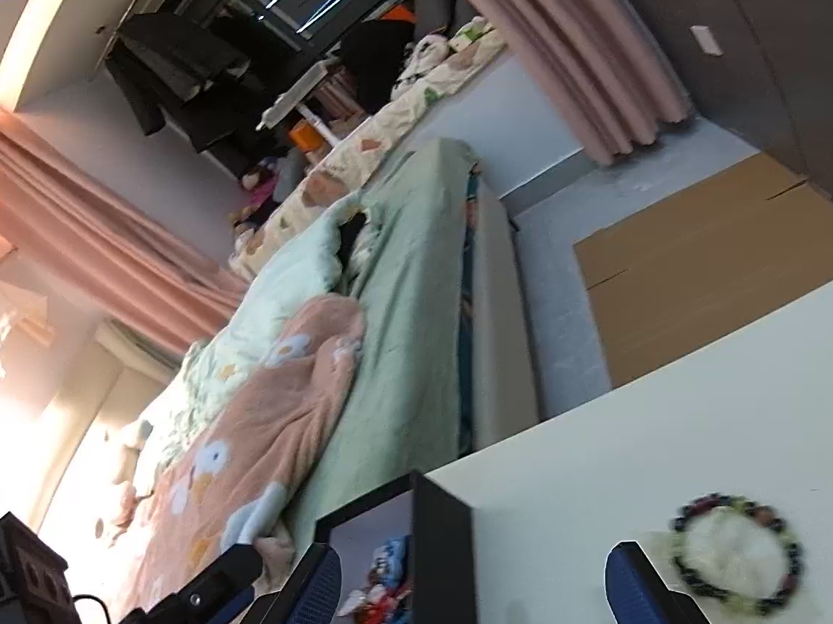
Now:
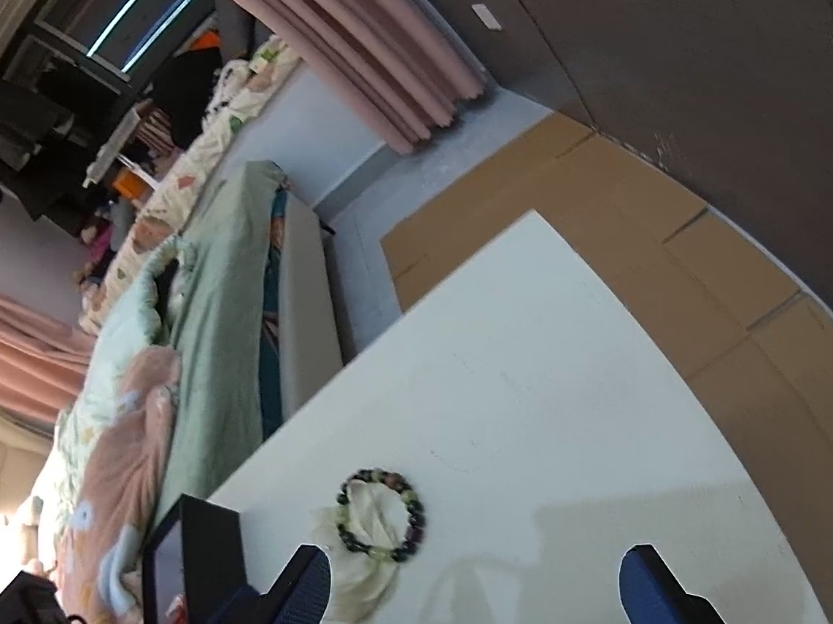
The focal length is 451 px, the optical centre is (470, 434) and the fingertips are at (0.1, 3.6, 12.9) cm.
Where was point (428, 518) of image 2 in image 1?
[809, 569]
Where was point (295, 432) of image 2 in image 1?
[567, 430]
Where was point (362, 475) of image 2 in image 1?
[721, 501]
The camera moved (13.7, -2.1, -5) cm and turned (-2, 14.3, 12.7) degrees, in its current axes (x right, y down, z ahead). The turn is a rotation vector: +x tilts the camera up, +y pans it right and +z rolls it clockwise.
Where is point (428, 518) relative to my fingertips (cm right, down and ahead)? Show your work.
Same point in image 1: (809, 569)
Lens distortion: too large to triangulate
Depth ≈ 23.5 cm
Right of the camera = (x - centre x) · depth / focal length = (428 - 470) · 23.5 / 451 = -2.2 cm
Down from the camera = (y - centre y) · depth / focal length = (518 - 434) · 23.5 / 451 = 4.4 cm
From the fingertips = (right, down, depth) - fingertips = (-2.2, 4.4, 23.5) - (0.1, 3.6, 12.9) = (-2.3, 0.8, 10.6) cm
Between the fingers? no
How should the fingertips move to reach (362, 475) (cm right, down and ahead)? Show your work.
Same point in image 1: (721, 501)
Lens distortion: too large to triangulate
Depth ≈ 26.8 cm
Right of the camera ≈ -6.6 cm
Down from the camera ≈ 2.5 cm
From the fingertips = (right, down, depth) - fingertips = (-6.6, 2.5, 26.8) - (0.1, 3.6, 12.9) = (-6.7, -1.1, 13.9) cm
Between the fingers? no
